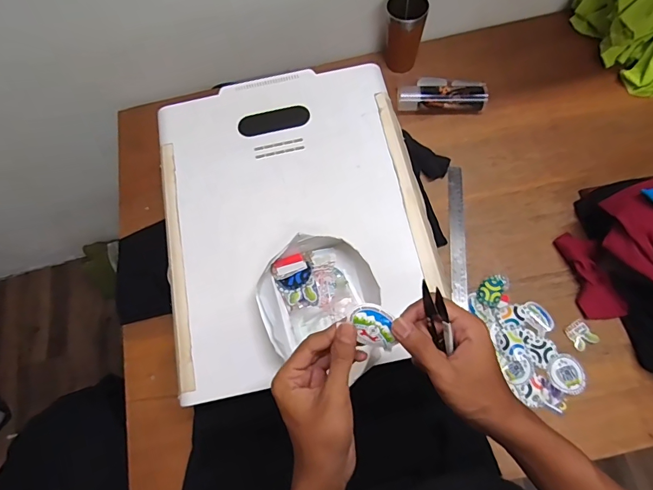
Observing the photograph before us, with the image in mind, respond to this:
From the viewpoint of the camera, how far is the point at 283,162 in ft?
2.188

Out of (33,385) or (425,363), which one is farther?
(33,385)

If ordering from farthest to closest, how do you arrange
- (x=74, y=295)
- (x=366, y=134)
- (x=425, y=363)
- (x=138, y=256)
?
1. (x=74, y=295)
2. (x=138, y=256)
3. (x=366, y=134)
4. (x=425, y=363)

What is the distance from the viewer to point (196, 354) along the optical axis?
0.576 meters

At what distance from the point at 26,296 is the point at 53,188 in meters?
0.483

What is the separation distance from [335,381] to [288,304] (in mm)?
233

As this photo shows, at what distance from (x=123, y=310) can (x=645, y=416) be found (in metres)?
0.932

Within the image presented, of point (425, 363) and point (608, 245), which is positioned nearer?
point (425, 363)

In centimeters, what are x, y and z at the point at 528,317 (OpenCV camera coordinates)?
(35.8, 12.9, 71.6)

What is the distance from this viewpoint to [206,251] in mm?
623

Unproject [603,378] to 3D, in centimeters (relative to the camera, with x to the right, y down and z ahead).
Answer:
(47.0, 22.6, 68.4)

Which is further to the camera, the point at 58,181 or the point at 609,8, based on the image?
the point at 58,181

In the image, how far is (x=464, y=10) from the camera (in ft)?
3.123

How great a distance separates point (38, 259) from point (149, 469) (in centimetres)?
148.4

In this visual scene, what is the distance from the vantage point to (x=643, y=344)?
0.674 metres

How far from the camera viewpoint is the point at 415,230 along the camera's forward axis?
0.612 meters

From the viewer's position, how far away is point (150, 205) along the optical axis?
2.803ft

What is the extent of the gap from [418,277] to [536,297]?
0.293 m

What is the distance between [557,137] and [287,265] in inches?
24.82

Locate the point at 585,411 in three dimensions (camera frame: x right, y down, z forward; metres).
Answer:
(0.425, 0.273, 0.664)

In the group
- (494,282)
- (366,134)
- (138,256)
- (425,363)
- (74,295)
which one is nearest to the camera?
(425,363)

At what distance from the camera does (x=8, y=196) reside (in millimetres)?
1701

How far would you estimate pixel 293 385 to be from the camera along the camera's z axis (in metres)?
0.369
